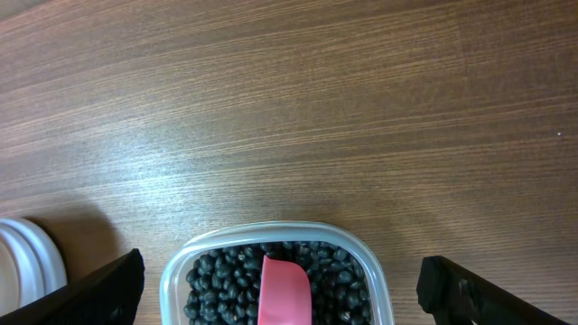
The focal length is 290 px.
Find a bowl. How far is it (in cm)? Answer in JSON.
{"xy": [269, 231], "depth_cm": 19.9}
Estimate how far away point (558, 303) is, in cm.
21.3
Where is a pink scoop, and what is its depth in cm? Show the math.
Position in the image: (285, 289)
Endpoints: (260, 290), (310, 290)
Size in the image = 310 - 260 = 50 px
Real size ~ 3.4 cm
Distance from the camera = focal length * real size / size in the image = 290 * 3.4 / 50 = 19.7 cm
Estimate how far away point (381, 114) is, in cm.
24.9
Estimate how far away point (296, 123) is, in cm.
26.8
